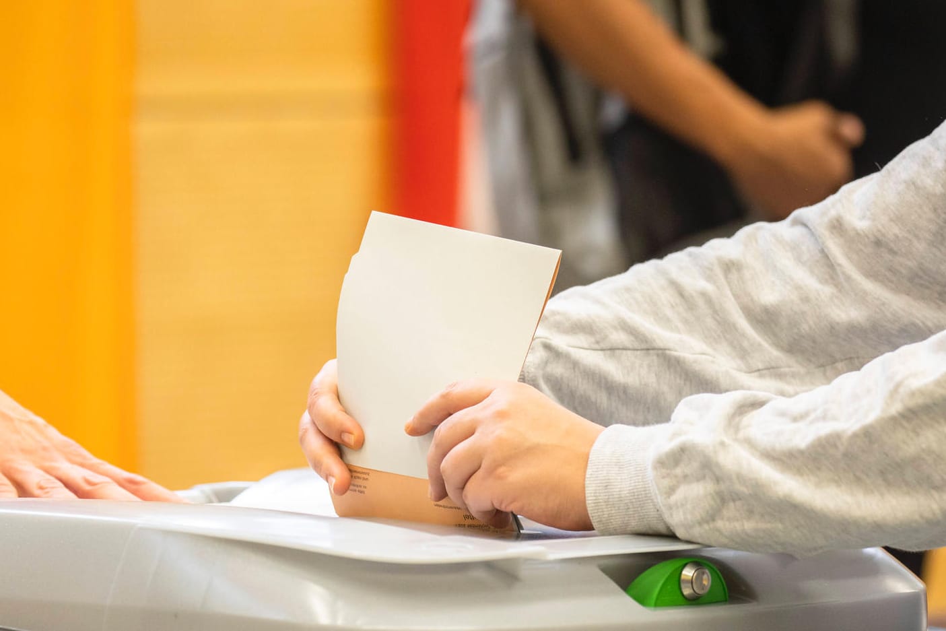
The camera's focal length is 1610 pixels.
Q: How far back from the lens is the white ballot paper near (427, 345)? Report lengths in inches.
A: 43.1 inches.
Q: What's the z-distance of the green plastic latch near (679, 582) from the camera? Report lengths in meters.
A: 1.010 meters.
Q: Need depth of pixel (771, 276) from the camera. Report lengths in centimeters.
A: 129.7 centimeters.
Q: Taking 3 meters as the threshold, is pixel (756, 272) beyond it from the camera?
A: Nope.
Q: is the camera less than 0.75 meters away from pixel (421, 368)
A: Nope.
